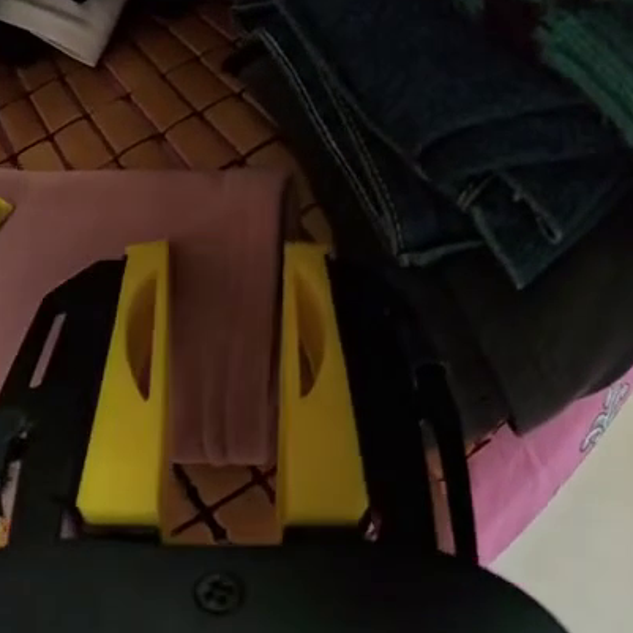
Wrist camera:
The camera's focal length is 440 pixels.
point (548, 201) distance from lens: 11.1 centimeters
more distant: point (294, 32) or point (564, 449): point (564, 449)
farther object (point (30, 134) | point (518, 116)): point (30, 134)
